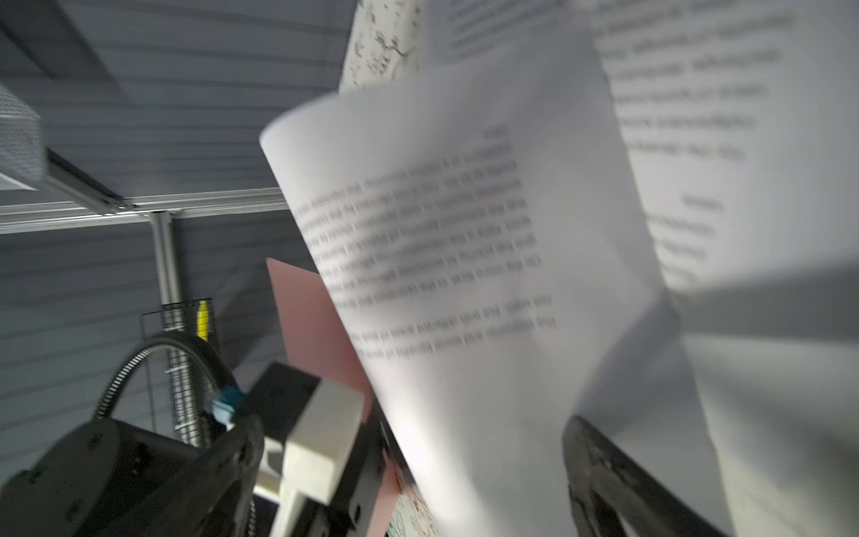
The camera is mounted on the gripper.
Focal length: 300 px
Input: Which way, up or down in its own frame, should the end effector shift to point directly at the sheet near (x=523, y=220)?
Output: Up.
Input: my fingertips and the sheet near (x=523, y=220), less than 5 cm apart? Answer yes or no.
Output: No.
